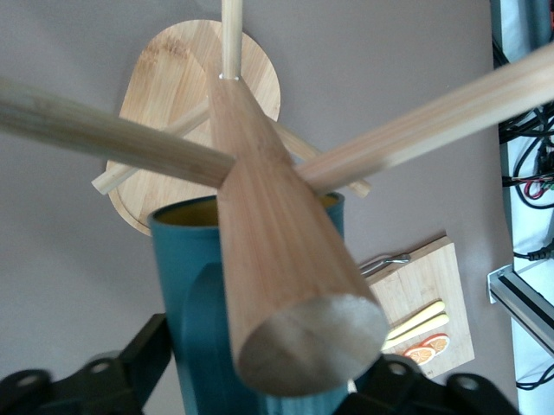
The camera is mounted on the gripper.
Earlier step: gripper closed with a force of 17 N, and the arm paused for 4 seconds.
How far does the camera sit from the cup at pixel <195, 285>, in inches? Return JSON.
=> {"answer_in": 4.1}
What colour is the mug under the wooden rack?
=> The mug is teal blue.
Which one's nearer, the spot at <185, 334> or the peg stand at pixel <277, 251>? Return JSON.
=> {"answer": "peg stand at pixel <277, 251>"}
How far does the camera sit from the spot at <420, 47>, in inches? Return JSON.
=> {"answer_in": 12.6}
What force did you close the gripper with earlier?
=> 17 N
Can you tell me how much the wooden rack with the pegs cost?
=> I can't tell its price from the photo.
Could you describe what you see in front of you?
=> I see a wooden post with pegs sticking out close to my camera, with a teal mug, a rounded wooden board and a small board with fruit-slice decorations on a grey surface below, and some cables off to the right.
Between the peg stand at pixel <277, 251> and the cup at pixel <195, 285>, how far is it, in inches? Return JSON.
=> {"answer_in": 2.3}
